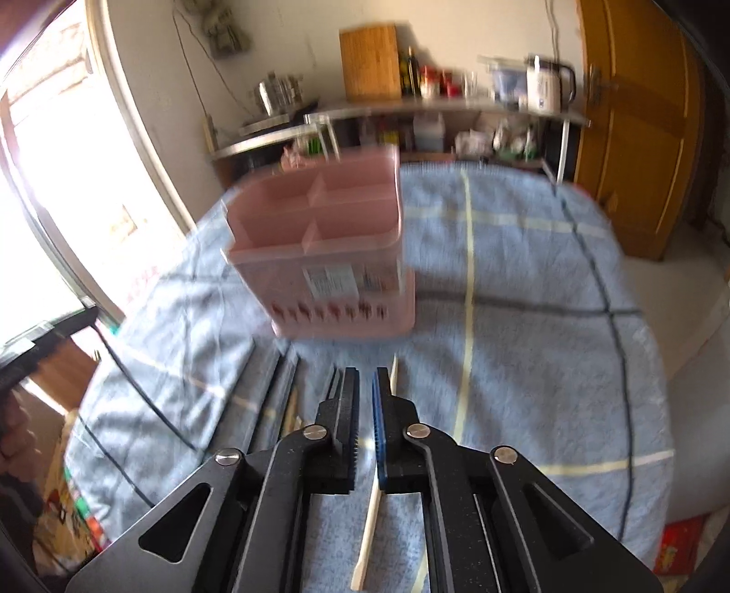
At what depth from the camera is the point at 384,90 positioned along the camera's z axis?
1125mm

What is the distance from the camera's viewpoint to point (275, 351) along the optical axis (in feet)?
0.895

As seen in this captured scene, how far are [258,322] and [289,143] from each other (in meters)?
1.301

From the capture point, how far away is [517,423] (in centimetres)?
17.9

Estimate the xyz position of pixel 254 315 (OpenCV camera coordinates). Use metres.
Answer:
(-0.127, 0.011, 0.312)

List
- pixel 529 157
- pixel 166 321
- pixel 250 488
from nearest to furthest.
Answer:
pixel 250 488 < pixel 166 321 < pixel 529 157

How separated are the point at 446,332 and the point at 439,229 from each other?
0.522ft

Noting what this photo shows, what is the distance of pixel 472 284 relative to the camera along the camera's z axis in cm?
27.6

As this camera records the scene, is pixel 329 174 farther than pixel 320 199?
Yes

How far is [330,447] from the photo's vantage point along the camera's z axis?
0.072 m

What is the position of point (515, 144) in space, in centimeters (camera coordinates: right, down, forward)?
(76.4, -81.1, 108.2)

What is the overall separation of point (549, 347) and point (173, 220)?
5.438 feet

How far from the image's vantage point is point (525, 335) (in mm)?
225

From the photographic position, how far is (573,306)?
9.08 inches

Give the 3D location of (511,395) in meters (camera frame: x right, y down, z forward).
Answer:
(0.118, 0.071, 0.194)

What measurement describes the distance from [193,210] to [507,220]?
1501 millimetres

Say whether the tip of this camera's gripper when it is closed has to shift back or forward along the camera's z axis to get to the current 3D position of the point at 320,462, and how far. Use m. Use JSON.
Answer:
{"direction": "back", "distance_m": 0.063}

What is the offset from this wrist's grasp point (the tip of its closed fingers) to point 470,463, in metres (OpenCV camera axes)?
(0.028, 0.006, -0.066)

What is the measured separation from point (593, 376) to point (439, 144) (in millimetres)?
1397

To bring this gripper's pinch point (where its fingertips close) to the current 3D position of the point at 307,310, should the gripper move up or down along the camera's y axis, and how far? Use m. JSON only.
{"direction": "up", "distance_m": 0.033}

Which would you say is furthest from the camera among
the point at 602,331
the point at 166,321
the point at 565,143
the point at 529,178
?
the point at 565,143

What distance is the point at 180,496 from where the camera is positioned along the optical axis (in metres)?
0.044

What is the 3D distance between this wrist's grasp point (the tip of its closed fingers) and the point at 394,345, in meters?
0.125

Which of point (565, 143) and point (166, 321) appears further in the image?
point (565, 143)

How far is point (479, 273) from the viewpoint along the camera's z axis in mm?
285

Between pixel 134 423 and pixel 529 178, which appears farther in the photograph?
pixel 529 178

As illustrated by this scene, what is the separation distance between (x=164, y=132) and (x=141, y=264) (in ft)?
5.720
